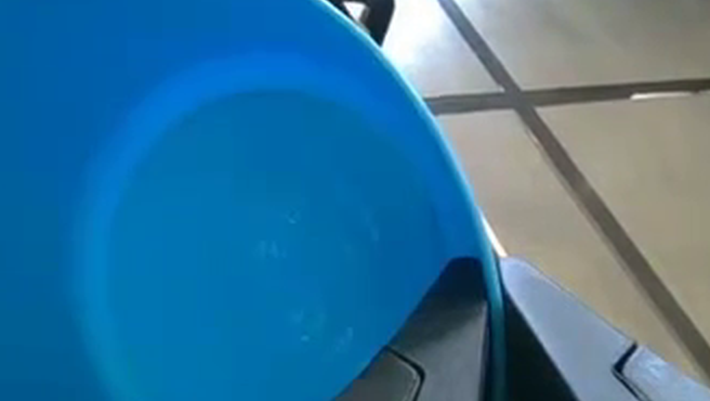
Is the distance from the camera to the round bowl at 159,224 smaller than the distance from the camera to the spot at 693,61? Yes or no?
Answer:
Yes.
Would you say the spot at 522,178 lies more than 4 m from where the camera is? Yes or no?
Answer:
No.
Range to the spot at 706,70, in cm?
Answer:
256.3
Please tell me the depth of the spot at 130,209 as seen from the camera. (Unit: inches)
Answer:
6.1
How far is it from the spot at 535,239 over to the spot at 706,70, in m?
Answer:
1.350
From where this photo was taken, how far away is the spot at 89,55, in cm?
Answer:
13.6
